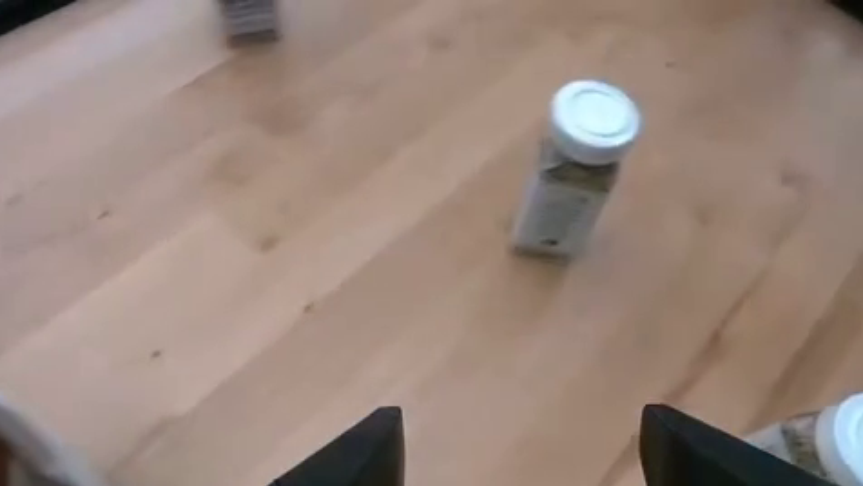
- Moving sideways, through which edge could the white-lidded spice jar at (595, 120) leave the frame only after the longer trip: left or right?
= left
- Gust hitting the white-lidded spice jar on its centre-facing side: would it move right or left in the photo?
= right
